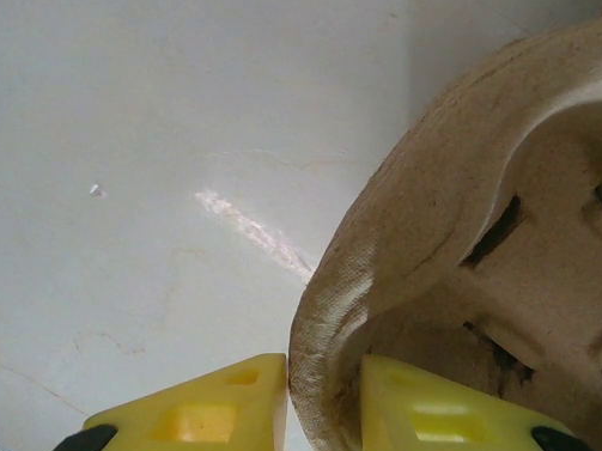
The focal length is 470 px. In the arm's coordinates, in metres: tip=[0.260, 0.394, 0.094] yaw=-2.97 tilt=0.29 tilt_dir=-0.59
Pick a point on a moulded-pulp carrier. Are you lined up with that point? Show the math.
Moulded-pulp carrier: pixel (511, 221)
Where the gripper would land: (324, 377)
Error right in the picture: about 0.038 m
Error up in the picture: about 0.025 m
Picture right, in the arm's axes = (cos(yaw), sin(yaw)) = (cos(-2.97), sin(-2.97)) = (-0.985, -0.171)
Picture up, in the arm's axes = (-sin(yaw), cos(yaw)) = (0.171, -0.985)
Move = error right * picture right + error up * picture up = 0.038 * (-0.985, -0.171) + 0.025 * (0.171, -0.985) = (-0.033, -0.031) m
Goal = tip + move = (0.260, 0.394) + (-0.033, -0.031) = (0.227, 0.363) m
Length of the move = sqrt((-0.033)^2 + (-0.031)^2) = 0.045 m
Lined up (within 0.02 m)? 0.045 >= 0.02, so no
